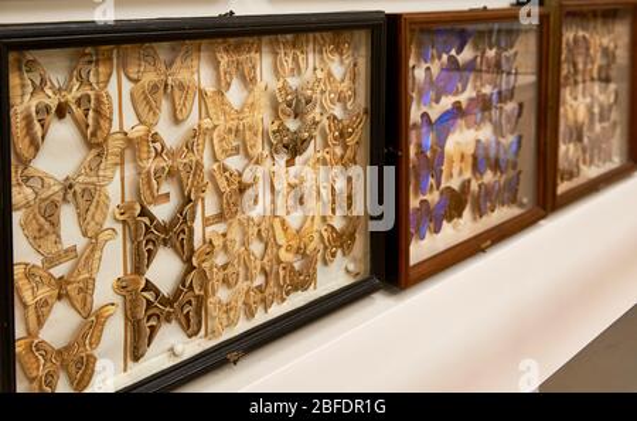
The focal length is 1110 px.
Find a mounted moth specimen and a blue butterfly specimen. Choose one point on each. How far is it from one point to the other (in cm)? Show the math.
Mounted moth specimen: at (71, 190), depth ~ 133.5 cm
Blue butterfly specimen: at (439, 126), depth ~ 185.7 cm
Difference in the image plane ~ 51.5 cm
Depth difference = 185.7 - 133.5 = 52.2 cm
Total distance = sqrt(difference in the image plane**2 + depth difference**2) = sqrt(51.5**2 + 52.2**2) = 73.3 cm
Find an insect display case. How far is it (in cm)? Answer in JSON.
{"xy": [465, 132], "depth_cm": 193.6}
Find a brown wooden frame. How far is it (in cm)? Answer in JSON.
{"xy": [404, 143], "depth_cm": 173.2}
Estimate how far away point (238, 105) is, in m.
1.508
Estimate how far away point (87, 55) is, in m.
1.326
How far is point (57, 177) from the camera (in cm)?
132.1
